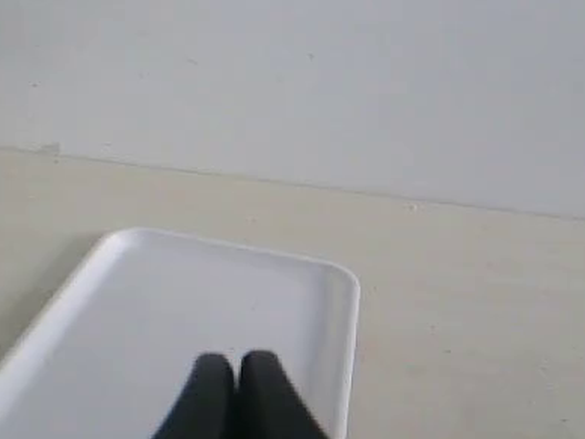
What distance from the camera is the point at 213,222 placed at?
0.62 meters

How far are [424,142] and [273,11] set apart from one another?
178mm

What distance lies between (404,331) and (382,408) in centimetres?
8.4

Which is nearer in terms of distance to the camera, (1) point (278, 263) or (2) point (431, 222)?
(1) point (278, 263)

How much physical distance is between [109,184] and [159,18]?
15.2cm

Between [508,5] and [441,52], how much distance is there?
0.203ft

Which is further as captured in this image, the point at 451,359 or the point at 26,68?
the point at 26,68

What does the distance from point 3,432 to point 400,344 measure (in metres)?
0.25

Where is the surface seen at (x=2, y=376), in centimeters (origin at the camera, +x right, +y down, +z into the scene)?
(-16.2, 8.8, 41.0)

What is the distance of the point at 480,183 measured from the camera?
69.2 cm

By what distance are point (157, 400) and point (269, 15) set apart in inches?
13.67

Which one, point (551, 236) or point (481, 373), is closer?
point (481, 373)

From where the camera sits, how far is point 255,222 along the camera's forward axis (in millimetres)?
626

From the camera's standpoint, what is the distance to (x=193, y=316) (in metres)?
0.50

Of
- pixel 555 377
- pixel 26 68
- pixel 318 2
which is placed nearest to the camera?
pixel 555 377

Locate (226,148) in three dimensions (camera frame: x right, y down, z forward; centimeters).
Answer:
(-6.1, -6.6, 68.9)

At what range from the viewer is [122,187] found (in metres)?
0.66

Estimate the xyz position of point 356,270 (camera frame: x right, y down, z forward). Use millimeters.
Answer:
(49, 39, 578)

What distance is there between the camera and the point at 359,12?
2.025 ft

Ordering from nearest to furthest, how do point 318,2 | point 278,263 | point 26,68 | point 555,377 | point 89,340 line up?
point 89,340 → point 555,377 → point 278,263 → point 318,2 → point 26,68

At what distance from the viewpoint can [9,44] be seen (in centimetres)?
65.2

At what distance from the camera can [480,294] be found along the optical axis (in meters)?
0.57

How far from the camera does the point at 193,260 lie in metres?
0.56
